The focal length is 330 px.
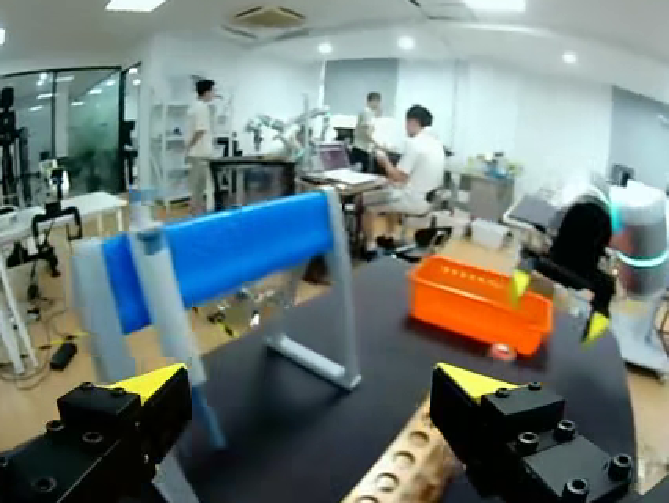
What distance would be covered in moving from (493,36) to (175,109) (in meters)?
4.324

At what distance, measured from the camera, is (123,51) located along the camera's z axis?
396.9 cm

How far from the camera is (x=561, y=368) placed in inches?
19.25

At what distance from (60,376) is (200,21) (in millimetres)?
4300

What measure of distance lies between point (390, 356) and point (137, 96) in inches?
222.26

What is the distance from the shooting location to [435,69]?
4.836 meters

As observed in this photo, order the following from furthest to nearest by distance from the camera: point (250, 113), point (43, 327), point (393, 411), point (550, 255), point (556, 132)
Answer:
1. point (250, 113)
2. point (556, 132)
3. point (43, 327)
4. point (393, 411)
5. point (550, 255)

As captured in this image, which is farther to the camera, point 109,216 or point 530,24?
point 109,216

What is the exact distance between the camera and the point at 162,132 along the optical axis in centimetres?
383.0

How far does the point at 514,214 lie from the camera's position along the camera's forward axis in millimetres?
1729

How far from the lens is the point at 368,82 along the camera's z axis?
5.614 meters

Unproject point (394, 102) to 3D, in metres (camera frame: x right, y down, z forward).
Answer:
(1.101, -2.603, 5.419)

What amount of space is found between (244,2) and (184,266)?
3981 millimetres

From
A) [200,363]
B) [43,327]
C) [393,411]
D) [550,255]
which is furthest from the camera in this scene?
[43,327]

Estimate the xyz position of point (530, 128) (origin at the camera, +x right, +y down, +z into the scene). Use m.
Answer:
(2.994, -1.834, 4.186)

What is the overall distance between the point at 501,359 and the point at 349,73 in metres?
6.354

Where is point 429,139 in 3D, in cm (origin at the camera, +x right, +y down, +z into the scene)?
(77.5, -89.7, 251.0)

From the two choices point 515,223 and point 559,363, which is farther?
point 515,223

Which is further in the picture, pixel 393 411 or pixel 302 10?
pixel 302 10

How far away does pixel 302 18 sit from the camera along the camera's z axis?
3.514m

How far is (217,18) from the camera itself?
3.323m

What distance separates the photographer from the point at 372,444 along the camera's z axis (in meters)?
0.360

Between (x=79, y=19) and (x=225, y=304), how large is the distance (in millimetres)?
3885
